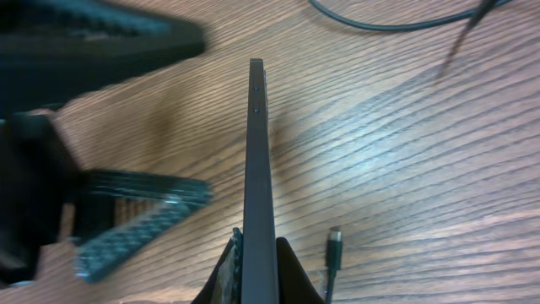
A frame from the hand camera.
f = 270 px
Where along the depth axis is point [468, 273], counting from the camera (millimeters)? 186 mm
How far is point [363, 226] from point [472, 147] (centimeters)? 9.8 cm
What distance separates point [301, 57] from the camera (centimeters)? 25.1 cm
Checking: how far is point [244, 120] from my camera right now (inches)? 10.1 in
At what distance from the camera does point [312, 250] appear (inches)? 8.6 in
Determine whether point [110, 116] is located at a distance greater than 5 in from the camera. Yes
